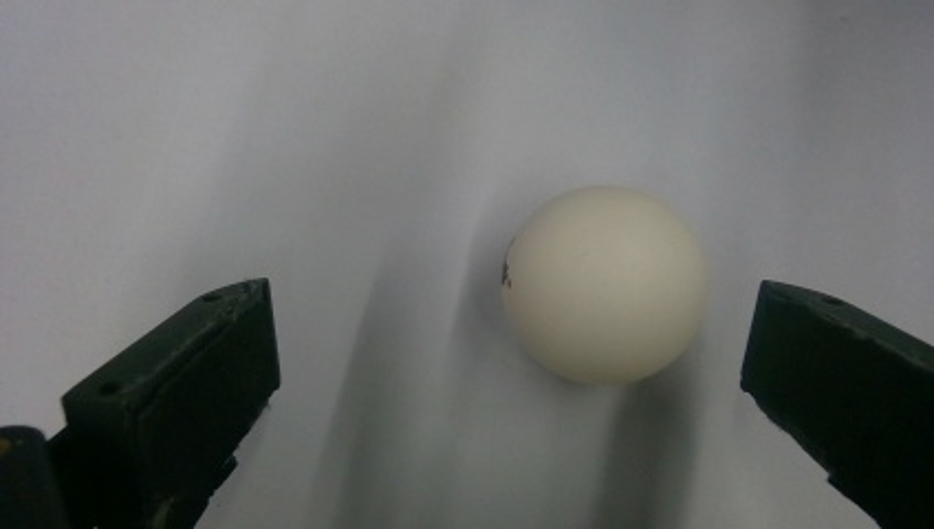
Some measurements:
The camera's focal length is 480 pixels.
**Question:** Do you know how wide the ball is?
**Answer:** 0.04 m.

